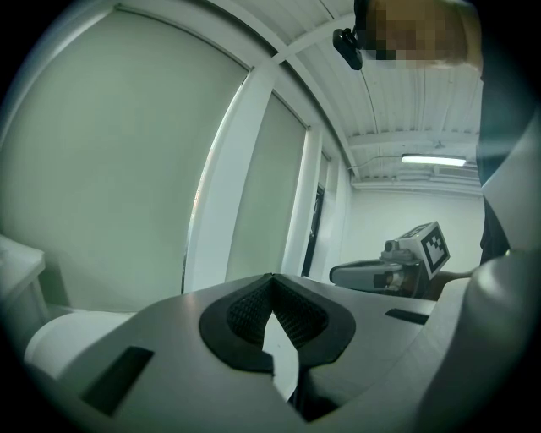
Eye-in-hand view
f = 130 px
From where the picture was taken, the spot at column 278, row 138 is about 1.31 m away.
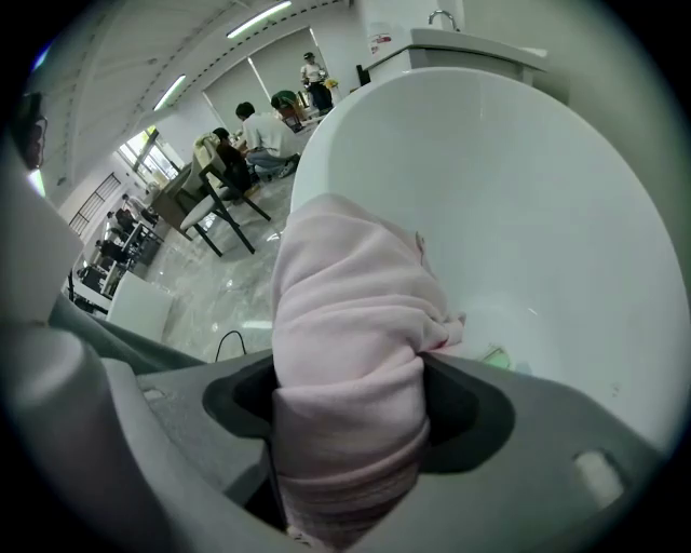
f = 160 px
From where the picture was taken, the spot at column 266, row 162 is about 1.63 m away.
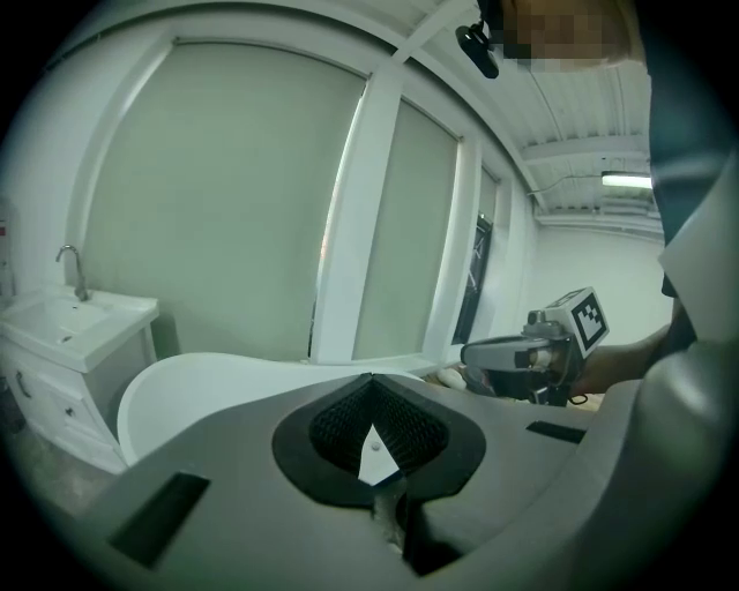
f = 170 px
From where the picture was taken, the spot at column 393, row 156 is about 1.14 m away.
